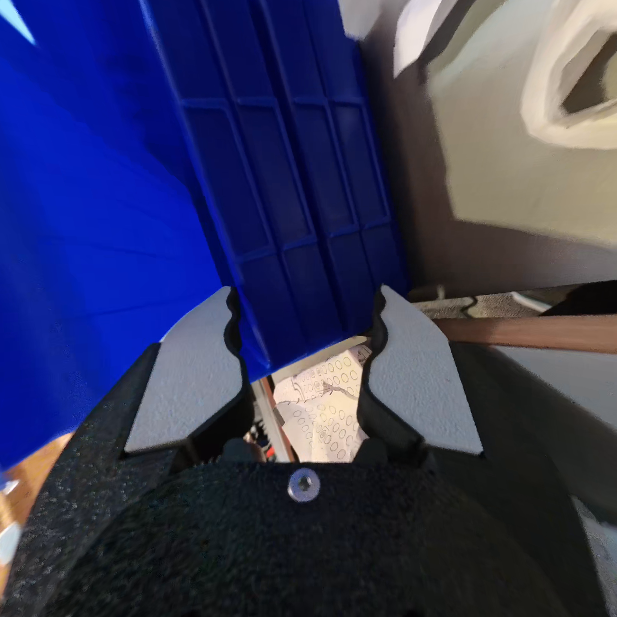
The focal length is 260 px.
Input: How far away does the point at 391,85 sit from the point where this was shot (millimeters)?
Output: The point at 391,85 sits about 170 mm away.
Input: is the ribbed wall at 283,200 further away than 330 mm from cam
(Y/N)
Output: N
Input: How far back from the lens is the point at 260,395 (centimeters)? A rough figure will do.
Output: 192 cm from the camera.
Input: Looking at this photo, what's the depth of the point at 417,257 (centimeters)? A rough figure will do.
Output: The camera is 19 cm from the point at 417,257.
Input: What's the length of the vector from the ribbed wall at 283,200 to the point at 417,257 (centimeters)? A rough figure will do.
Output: Somewhere around 11 cm.
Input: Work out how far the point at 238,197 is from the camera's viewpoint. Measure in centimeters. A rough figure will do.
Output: About 13 cm.
